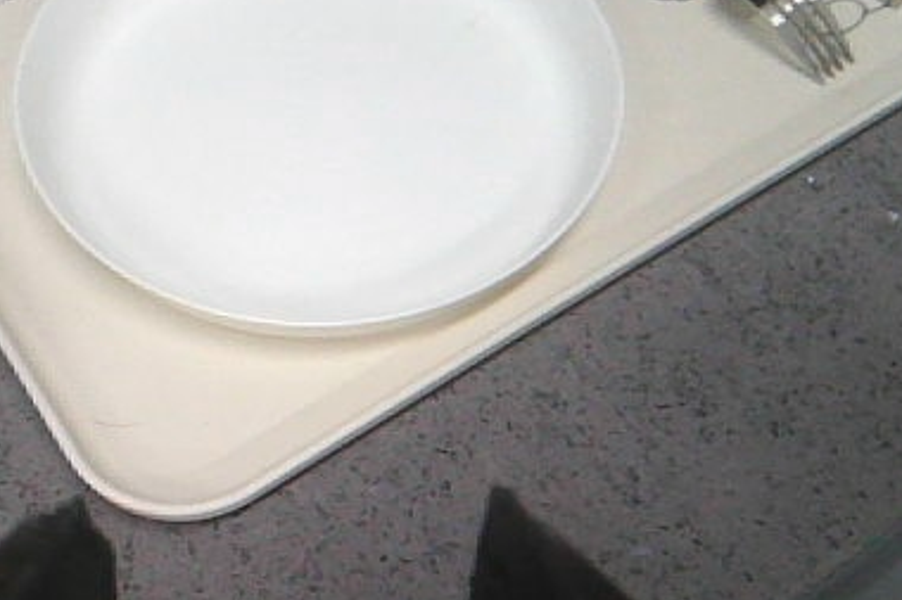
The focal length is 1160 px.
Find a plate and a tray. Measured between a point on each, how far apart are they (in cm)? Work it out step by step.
Plate: at (319, 100), depth ≈ 36.9 cm
Tray: at (181, 413), depth ≈ 31.4 cm
Gap in the image plane ≈ 10.3 cm
Depth gap = 36.9 - 31.4 = 5.5 cm
Distance = √(gap in the image plane² + depth gap²) = √(10.3² + 5.5²) = 11.7 cm
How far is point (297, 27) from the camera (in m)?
0.386
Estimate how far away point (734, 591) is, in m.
0.282
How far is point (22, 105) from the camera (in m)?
0.349
